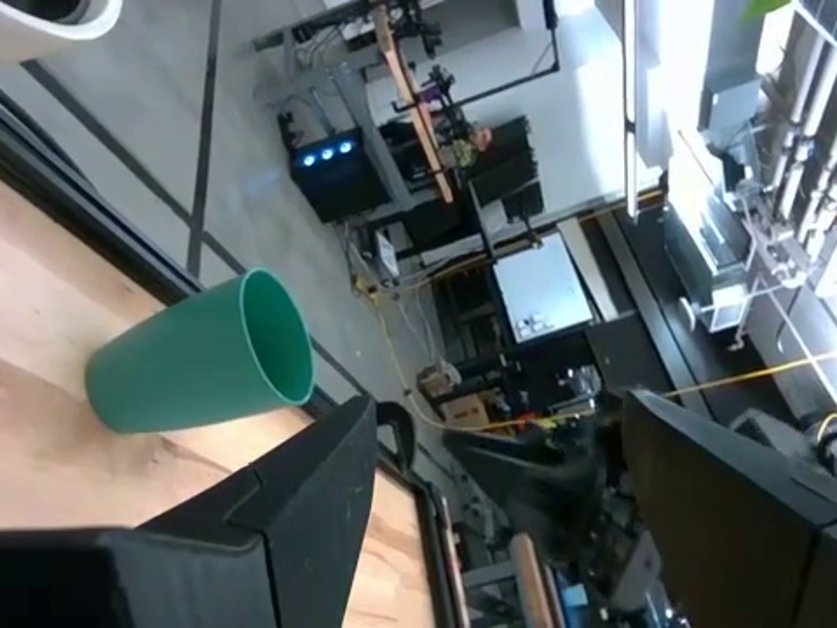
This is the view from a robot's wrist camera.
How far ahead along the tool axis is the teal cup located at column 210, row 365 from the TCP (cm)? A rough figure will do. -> Roughly 16 centimetres.
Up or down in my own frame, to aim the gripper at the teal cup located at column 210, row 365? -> To aim directly at the teal cup located at column 210, row 365, the end effector must shift, in its own frame, down.
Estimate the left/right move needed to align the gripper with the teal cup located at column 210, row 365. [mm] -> For the teal cup located at column 210, row 365: 129 millimetres left.
